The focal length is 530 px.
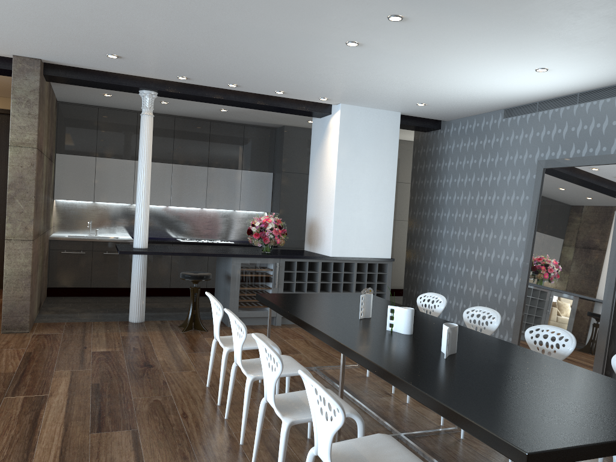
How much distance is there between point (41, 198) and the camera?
651 cm

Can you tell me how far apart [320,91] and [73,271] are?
467cm

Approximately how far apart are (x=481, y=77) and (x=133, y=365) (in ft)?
14.5

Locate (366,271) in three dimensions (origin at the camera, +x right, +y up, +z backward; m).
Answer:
(0.82, -0.57, -7.50)

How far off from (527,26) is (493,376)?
104 inches

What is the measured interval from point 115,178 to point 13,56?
10.3 feet

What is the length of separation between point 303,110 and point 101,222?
13.4ft

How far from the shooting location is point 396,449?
247 centimetres

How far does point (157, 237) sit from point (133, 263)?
2.67m

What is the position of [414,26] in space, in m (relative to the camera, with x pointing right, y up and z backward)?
(0.81, 1.57, -4.09)

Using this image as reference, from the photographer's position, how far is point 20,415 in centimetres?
369

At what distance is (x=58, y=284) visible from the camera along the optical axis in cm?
805

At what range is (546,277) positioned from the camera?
233 inches

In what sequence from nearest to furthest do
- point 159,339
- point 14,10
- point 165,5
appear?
point 165,5, point 14,10, point 159,339

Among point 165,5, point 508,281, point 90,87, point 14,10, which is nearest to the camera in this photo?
point 165,5

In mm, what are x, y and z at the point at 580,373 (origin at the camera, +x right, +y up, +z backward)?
(1503, -786, -2947)

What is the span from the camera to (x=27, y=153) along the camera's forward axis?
19.0 feet

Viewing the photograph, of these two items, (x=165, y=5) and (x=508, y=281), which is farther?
(x=508, y=281)

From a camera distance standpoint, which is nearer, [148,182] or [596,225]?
[596,225]

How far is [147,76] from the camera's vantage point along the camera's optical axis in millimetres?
6266

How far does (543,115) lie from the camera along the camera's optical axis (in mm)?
6229

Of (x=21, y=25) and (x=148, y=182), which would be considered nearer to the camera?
(x=21, y=25)

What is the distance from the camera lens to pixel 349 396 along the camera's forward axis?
442 centimetres
